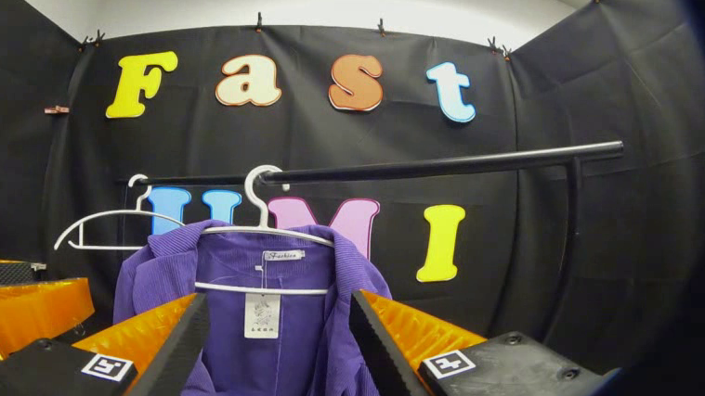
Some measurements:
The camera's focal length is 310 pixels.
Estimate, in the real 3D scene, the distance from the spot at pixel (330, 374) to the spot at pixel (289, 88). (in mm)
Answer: 929
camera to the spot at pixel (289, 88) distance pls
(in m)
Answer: 0.926
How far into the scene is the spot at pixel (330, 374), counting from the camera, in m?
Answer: 0.326
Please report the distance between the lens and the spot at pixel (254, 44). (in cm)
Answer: 92.2
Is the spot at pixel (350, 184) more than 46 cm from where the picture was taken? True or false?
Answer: true
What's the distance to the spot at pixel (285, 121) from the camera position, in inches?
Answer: 35.7
